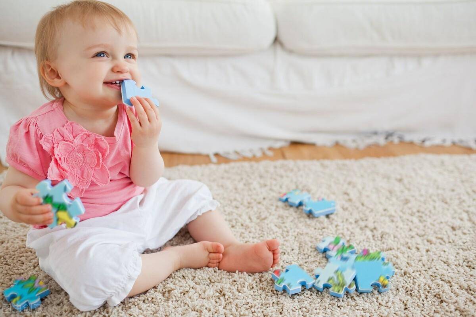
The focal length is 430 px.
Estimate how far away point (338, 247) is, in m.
1.034
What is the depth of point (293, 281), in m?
0.919
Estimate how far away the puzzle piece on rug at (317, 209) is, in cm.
119.5
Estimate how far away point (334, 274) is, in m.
0.923
